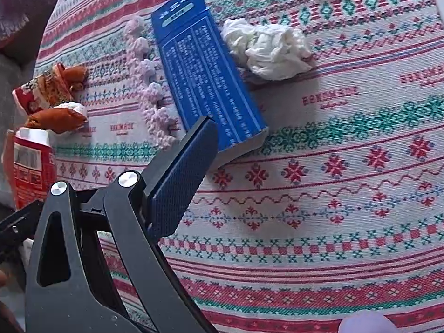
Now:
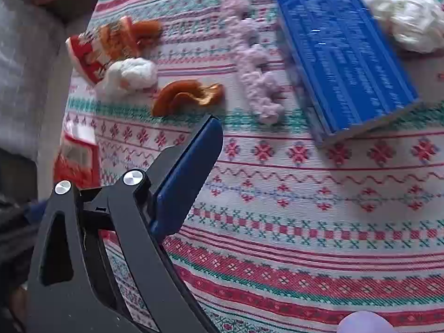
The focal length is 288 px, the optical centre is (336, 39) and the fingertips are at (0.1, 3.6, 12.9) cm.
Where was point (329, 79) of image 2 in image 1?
[194, 114]
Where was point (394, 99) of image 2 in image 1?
[244, 129]
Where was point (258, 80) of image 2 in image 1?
[154, 115]
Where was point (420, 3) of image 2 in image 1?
[272, 33]
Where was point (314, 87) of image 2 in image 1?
[183, 122]
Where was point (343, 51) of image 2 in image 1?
[204, 87]
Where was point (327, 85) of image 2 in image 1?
[192, 120]
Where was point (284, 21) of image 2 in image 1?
[162, 62]
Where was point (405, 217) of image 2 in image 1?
[287, 234]
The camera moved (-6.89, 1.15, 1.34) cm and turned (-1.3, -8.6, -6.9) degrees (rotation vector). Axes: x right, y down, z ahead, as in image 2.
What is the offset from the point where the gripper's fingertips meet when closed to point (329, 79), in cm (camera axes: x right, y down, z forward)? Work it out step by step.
Match in image 1: (194, 114)
Lens distortion: too large to triangulate
Depth by eye ≈ 17.0 cm
Right of the camera = (x - centre x) · depth / focal length = (329 - 336) · 17.0 / 288 = -0.4 cm
Down from the camera = (y - centre y) · depth / focal length = (79 - 39) · 17.0 / 288 = 2.4 cm
Offset = (right, down, depth) - fingertips = (-0.4, 2.4, 17.0) - (0.1, 3.6, 12.9) = (-0.5, -1.2, 4.1) cm
Between the fingers? no
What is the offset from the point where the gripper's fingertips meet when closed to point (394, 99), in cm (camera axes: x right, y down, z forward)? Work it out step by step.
Match in image 1: (244, 129)
Lens distortion: too large to triangulate
Depth by eye ≈ 15.6 cm
Right of the camera = (x - centre x) · depth / focal length = (394 - 336) · 15.6 / 288 = 3.1 cm
Down from the camera = (y - centre y) · depth / focal length = (99 - 39) · 15.6 / 288 = 3.2 cm
Offset = (right, down, depth) - fingertips = (3.1, 3.2, 15.6) - (0.1, 3.6, 12.9) = (3.0, -0.4, 2.7) cm
Between the fingers? no
